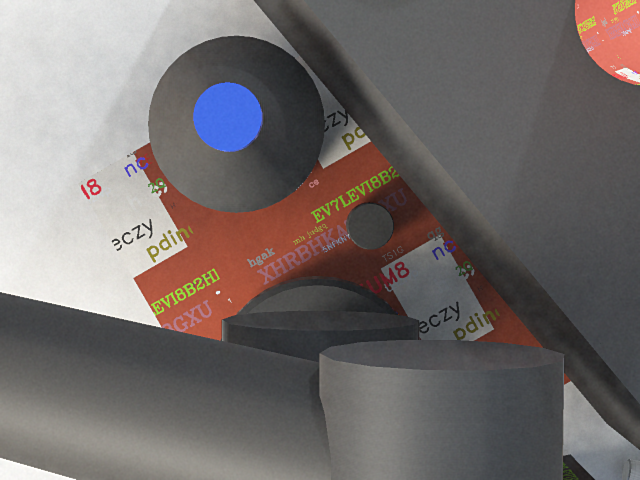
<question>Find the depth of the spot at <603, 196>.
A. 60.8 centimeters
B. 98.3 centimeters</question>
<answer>A</answer>
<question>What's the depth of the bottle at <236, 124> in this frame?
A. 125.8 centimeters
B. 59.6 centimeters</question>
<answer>B</answer>
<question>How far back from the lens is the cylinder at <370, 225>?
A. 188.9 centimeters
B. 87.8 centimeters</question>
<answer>B</answer>
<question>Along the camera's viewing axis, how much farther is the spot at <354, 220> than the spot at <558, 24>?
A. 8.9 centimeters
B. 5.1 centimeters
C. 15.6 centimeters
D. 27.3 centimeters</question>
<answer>D</answer>
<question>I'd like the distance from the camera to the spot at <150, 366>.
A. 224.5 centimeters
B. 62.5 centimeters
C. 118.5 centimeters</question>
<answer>B</answer>
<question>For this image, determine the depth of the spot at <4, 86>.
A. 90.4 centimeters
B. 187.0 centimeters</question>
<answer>A</answer>
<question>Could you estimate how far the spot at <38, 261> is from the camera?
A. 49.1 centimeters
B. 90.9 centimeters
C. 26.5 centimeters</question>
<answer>B</answer>
